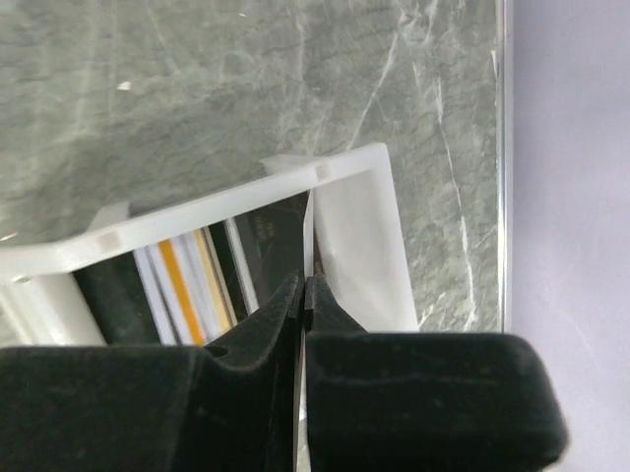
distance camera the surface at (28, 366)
33 mm.

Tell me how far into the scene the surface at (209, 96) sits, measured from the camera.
216 mm.

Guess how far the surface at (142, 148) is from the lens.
207 mm.

